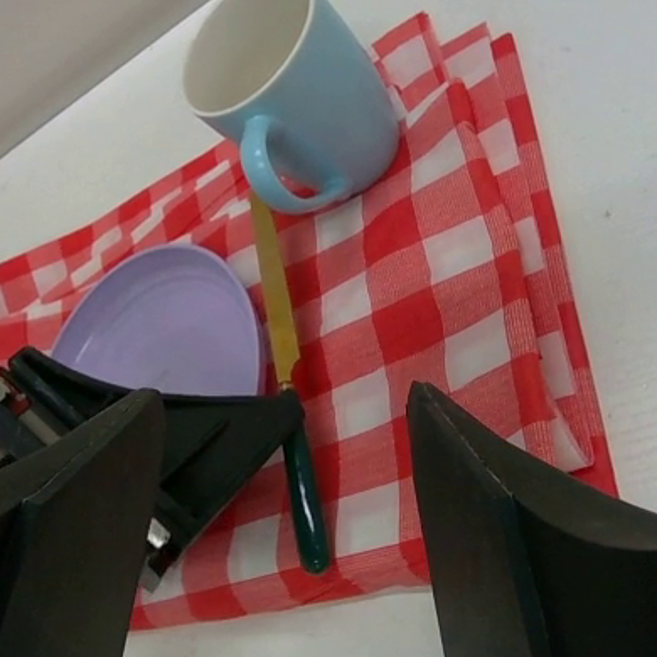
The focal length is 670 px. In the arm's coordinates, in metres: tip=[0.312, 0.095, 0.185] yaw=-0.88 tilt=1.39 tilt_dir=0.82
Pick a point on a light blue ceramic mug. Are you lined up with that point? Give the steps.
Light blue ceramic mug: at (280, 74)
Going straight down, the gripper lands at: (536, 511)
Gap right in the picture ≈ -0.041 m
Gap up in the picture ≈ 0.167 m
Picture right, in the arm's axes = (cos(yaw), sin(yaw)) = (cos(-0.88), sin(-0.88)) = (0.637, -0.771)
Picture up, in the arm's axes = (-sin(yaw), cos(yaw)) = (0.771, 0.637)
Move = gap right × picture right + gap up × picture up = -0.041 × (0.637, -0.771) + 0.167 × (0.771, 0.637) = (0.103, 0.138) m
Goal = tip + move = (0.312, 0.095) + (0.103, 0.138) = (0.415, 0.233) m
Length of the move = √(0.103² + 0.138²) = 0.172 m
Lined up (within 0.02 m)? 0.172 ≥ 0.02, so no
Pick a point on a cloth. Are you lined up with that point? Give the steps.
Cloth: at (433, 280)
Going straight down, the gripper lands at: (536, 511)
Gap right in the picture ≈ -0.023 m
Gap up in the picture ≈ 0.104 m
Picture right, in the arm's axes = (cos(yaw), sin(yaw)) = (cos(-0.88), sin(-0.88)) = (0.637, -0.771)
Picture up, in the arm's axes = (-sin(yaw), cos(yaw)) = (0.771, 0.637)
Move = gap right × picture right + gap up × picture up = -0.023 × (0.637, -0.771) + 0.104 × (0.771, 0.637) = (0.066, 0.084) m
Goal = tip + move = (0.312, 0.095) + (0.066, 0.084) = (0.378, 0.179) m
Length of the move = √(0.066² + 0.084²) = 0.107 m
Lined up (within 0.02 m)? 0.107 ≥ 0.02, so no
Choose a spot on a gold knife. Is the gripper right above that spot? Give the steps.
Gold knife: at (310, 529)
Going straight down, the gripper lands at: (536, 511)
Gap right in the picture ≈ -0.089 m
Gap up in the picture ≈ -0.001 m
Picture right, in the arm's axes = (cos(yaw), sin(yaw)) = (cos(-0.88), sin(-0.88)) = (0.637, -0.771)
Picture up, in the arm's axes = (-sin(yaw), cos(yaw)) = (0.771, 0.637)
Move = gap right × picture right + gap up × picture up = -0.089 × (0.637, -0.771) + (-0.001) × (0.771, 0.637) = (-0.057, 0.068) m
Goal = tip + move = (0.312, 0.095) + (-0.057, 0.068) = (0.255, 0.163) m
Length of the move = √((-0.057)² + 0.068²) = 0.089 m
Lined up (within 0.02 m)? 0.089 ≥ 0.02, so no
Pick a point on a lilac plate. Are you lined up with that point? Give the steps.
Lilac plate: at (167, 322)
Going straight down, the gripper lands at: (536, 511)
Gap right in the picture ≈ -0.204 m
Gap up in the picture ≈ 0.138 m
Picture right, in the arm's axes = (cos(yaw), sin(yaw)) = (cos(-0.88), sin(-0.88)) = (0.637, -0.771)
Picture up, in the arm's axes = (-sin(yaw), cos(yaw)) = (0.771, 0.637)
Move = gap right × picture right + gap up × picture up = -0.204 × (0.637, -0.771) + 0.138 × (0.771, 0.637) = (-0.024, 0.245) m
Goal = tip + move = (0.312, 0.095) + (-0.024, 0.245) = (0.288, 0.340) m
Length of the move = √((-0.024)² + 0.245²) = 0.246 m
Lined up (within 0.02 m)? 0.246 ≥ 0.02, so no
